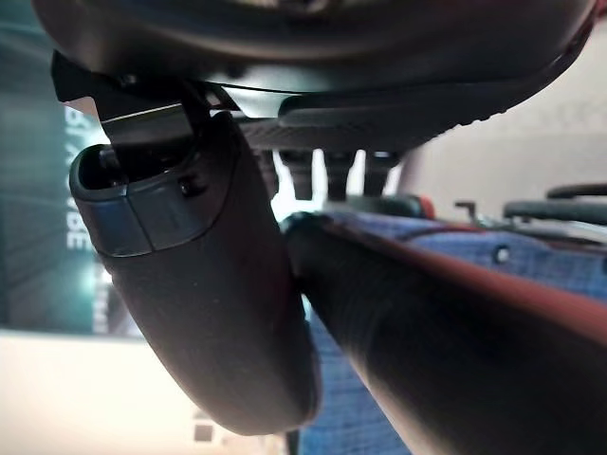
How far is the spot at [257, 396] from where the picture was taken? 7.6 centimetres from the camera.
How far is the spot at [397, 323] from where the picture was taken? 6.3 centimetres from the camera.
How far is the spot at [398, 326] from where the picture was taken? 6.2 centimetres from the camera.
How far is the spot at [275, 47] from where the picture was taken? 4.8 centimetres from the camera.
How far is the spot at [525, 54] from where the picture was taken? 5.0 centimetres from the camera.
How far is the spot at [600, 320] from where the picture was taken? 4.9 centimetres from the camera.
